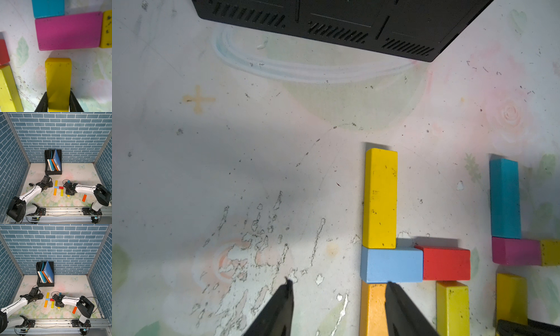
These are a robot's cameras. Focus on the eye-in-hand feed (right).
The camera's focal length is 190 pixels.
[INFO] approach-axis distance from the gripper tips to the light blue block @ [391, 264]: 6.0 centimetres
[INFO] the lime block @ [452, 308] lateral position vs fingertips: right: 11.5 centimetres
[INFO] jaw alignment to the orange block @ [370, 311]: right: 2.7 centimetres and down: 8.9 centimetres
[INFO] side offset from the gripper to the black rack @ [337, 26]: left: 0.2 centimetres
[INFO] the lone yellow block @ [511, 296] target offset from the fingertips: right: 19.3 centimetres, down: 12.0 centimetres and forward: 6.8 centimetres
